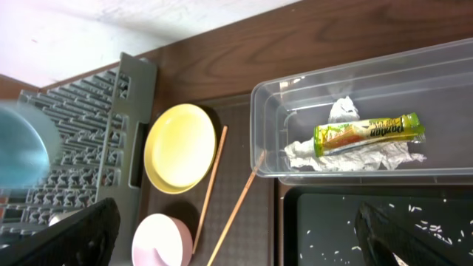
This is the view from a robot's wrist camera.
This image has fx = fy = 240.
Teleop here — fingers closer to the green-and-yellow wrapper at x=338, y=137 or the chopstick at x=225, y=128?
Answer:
green-and-yellow wrapper
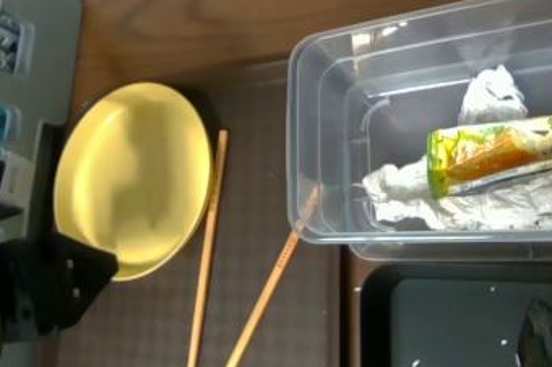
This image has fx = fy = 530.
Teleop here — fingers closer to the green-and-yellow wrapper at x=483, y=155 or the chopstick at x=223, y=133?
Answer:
green-and-yellow wrapper
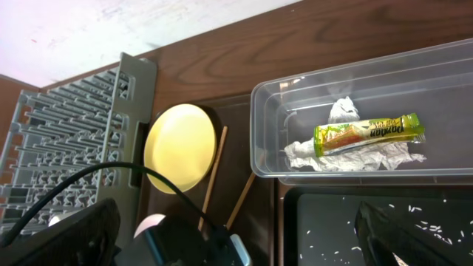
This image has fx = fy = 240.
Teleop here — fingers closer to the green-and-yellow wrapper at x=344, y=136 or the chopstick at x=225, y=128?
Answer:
green-and-yellow wrapper
